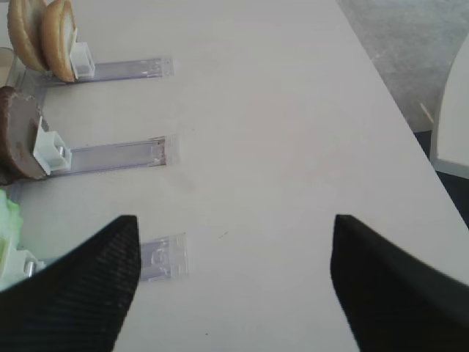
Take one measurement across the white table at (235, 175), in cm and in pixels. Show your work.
Real span ≈ 33.2 cm
Opposite edges: (78, 175), (436, 175)
Span in the image = 436 - 78 = 358 px
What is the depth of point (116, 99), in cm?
37.9
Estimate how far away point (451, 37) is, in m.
1.682
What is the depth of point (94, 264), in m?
0.086
